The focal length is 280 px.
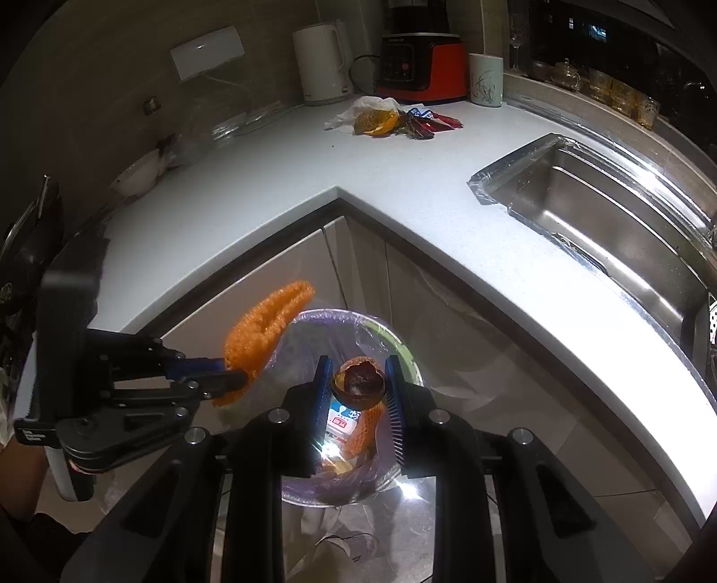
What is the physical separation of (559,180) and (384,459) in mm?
626

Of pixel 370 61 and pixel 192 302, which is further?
pixel 370 61

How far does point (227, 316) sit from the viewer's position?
342mm

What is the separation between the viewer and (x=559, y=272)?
195 mm

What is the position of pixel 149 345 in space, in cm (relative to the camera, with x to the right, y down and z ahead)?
(-16.0, 3.8, 16.6)

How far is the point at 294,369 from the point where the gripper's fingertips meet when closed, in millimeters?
329

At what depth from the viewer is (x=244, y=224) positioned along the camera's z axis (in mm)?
299

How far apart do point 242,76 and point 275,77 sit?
0.108m

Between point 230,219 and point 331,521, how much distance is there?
94.9 cm

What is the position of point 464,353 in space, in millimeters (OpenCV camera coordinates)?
(130, 71, 313)

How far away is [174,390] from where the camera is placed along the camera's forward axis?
0.139 meters

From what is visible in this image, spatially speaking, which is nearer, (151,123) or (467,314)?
(467,314)

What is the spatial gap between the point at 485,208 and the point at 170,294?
35.4 centimetres

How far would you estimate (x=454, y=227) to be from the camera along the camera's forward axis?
24.5cm

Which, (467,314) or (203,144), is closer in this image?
(467,314)

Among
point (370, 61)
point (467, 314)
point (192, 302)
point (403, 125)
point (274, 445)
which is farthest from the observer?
point (370, 61)

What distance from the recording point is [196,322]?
312 mm

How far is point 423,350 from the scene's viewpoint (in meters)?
0.409

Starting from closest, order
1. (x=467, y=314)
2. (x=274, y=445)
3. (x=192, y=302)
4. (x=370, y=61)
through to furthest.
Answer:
(x=274, y=445) → (x=467, y=314) → (x=192, y=302) → (x=370, y=61)

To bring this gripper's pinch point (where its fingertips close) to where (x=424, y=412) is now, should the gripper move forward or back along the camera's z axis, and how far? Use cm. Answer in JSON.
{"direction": "back", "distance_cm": 4.6}

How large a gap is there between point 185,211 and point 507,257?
442mm

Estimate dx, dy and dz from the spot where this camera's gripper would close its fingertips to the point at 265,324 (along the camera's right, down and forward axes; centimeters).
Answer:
(-6.6, -1.6, 5.8)

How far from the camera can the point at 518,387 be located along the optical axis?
0.248 metres

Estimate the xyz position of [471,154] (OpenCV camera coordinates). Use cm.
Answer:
(16.4, -20.3, 33.7)

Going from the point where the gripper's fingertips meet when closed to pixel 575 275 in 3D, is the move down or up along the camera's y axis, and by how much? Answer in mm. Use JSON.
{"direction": "up", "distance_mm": 54}

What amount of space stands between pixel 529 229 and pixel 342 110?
55.6cm

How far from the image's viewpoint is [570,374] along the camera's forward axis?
6.54 inches
